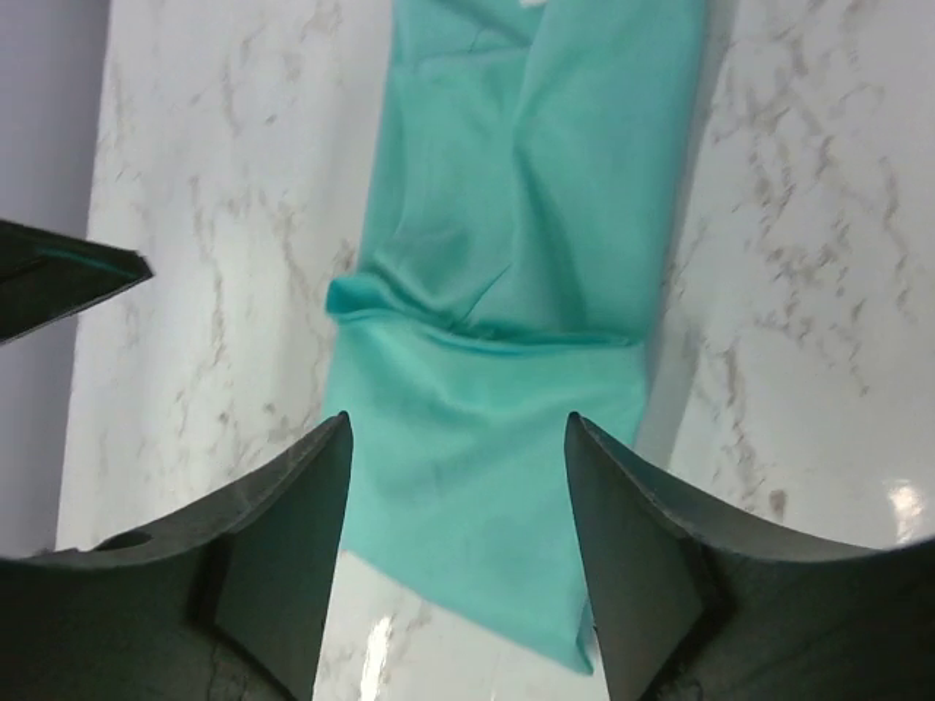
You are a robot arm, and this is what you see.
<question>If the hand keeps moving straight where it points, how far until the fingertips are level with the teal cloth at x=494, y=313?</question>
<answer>132 millimeters</answer>
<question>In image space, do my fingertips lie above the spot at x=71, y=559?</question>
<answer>yes</answer>
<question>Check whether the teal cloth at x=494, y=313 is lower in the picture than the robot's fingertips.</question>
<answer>no</answer>
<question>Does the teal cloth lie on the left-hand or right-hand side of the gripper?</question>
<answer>right</answer>
